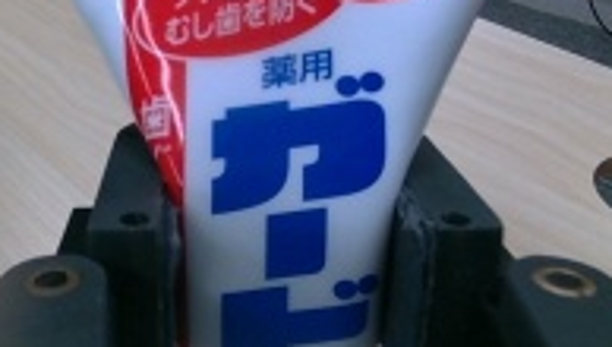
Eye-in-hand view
Of the spot at pixel (4, 171) and the spot at pixel (323, 99), the one in front from the camera's view is the spot at pixel (323, 99).
The range from the camera to the spot at pixel (474, 61) is 46 centimetres.
In terms of distance to the camera, between the spot at pixel (370, 36) and the spot at pixel (604, 39) the larger belongs to the spot at pixel (604, 39).
The photo places the tube @ (294, 197) at a depth of 8 centimetres.
